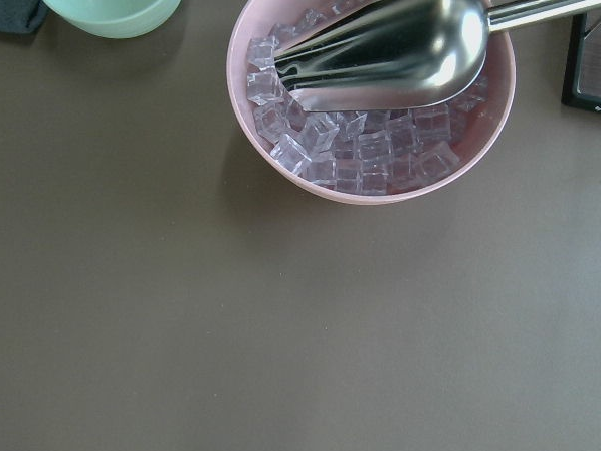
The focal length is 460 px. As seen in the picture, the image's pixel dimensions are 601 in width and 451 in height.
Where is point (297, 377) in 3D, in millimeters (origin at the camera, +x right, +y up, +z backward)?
(-2, -121, -370)

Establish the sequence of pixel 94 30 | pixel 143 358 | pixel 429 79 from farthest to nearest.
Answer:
pixel 94 30
pixel 143 358
pixel 429 79

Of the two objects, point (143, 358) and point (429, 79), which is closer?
point (429, 79)

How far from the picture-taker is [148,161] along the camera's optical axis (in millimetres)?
410

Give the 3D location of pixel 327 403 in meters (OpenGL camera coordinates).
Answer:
(0.021, -0.140, -0.365)

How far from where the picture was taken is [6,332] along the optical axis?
37.9cm

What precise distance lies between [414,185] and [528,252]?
13.1 cm

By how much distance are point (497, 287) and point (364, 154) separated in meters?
0.158

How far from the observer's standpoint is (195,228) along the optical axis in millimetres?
396

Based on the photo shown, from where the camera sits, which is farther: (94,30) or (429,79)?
(94,30)

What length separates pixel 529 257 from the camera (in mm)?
389

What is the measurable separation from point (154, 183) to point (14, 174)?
0.125 metres

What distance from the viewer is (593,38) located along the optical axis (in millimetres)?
425

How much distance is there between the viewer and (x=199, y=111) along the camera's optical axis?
16.50 inches

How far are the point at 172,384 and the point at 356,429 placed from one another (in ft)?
0.488

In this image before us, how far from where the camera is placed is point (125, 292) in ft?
1.263

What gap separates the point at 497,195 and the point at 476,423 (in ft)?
0.612

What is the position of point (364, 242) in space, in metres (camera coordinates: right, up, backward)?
(0.054, -0.014, -0.392)

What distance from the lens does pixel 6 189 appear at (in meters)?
0.405

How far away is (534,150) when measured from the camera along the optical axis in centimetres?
40.9

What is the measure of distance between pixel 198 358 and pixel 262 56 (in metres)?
0.239

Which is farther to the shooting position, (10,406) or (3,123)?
(3,123)

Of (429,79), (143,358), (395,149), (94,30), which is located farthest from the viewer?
(94,30)
